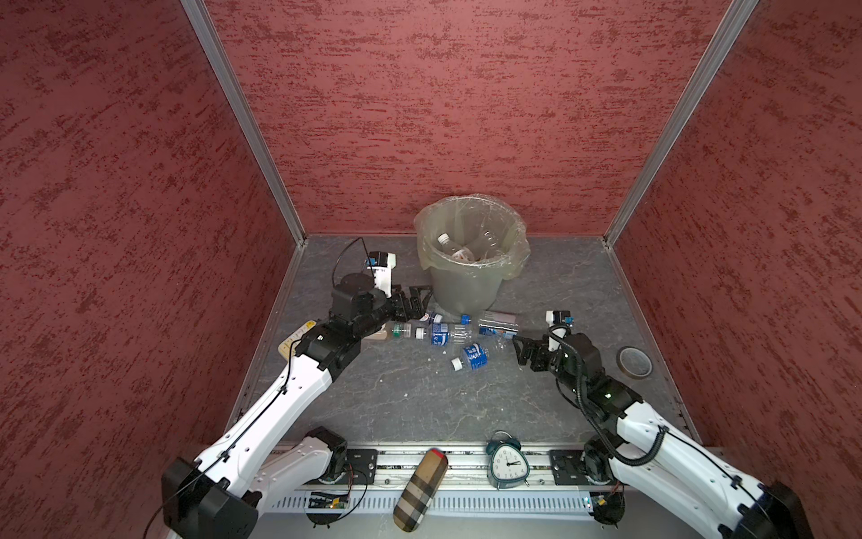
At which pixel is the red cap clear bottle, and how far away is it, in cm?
(486, 244), 96.5 cm
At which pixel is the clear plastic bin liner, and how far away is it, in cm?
(469, 229), 101.4 cm
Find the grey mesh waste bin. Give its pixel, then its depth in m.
(469, 245), 1.030 m
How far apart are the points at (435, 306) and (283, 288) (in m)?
0.555
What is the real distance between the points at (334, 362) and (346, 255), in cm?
72.2
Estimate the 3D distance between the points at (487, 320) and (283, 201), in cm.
80.3
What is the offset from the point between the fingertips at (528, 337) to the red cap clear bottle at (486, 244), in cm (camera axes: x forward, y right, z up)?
13.0, -8.9, 24.7
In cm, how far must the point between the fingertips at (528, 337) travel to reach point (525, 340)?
10.2
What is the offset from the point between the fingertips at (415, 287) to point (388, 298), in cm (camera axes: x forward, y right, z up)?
-9.6, -4.6, -1.6
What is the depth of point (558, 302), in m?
1.062
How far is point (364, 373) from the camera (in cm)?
91.0
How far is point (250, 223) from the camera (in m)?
0.963
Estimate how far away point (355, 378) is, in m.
0.898
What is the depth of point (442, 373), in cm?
90.6
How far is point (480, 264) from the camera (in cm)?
78.3
